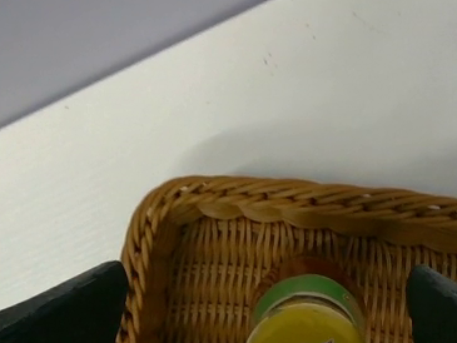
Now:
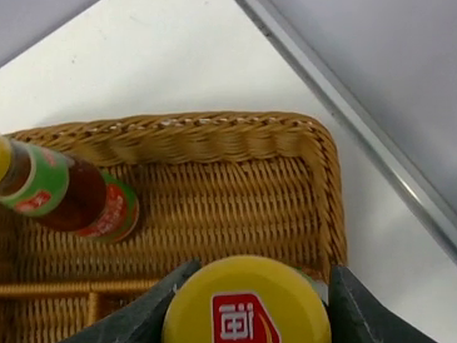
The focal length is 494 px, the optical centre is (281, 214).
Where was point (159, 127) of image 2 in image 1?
[421, 212]
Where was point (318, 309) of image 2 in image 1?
moved
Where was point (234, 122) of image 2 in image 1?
out of view
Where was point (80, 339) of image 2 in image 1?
on the gripper
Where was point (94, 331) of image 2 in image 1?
on the gripper
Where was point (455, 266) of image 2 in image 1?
out of view
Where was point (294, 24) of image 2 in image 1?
out of view
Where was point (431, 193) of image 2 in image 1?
out of view
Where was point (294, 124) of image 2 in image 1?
out of view
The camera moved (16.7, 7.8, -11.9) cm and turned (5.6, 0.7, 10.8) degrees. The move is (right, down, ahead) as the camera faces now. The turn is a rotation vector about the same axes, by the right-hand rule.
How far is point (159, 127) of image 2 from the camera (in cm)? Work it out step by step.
In image 1: (421, 212)
Lens distortion: small
Corrected for the turn = (421, 212) rotated by (-5.6, -0.7, -10.8) degrees = (416, 234)
Disparity in x = 416 − 159 = 257 px
Pixels from centre = 416 − 281 = 135 px
Depth = (focal length × move right − pixels from centre × move ahead) ÷ disparity = (494 × 16.7 − 135 × (-11.9)) ÷ 257 = (8249.8 − (-1606.5)) ÷ 257 = 9856.3 ÷ 257 = 38.4 cm
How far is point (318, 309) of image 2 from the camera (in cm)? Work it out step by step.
In image 1: it moved, so can't triangulate
Depth ≈ 10.5 cm
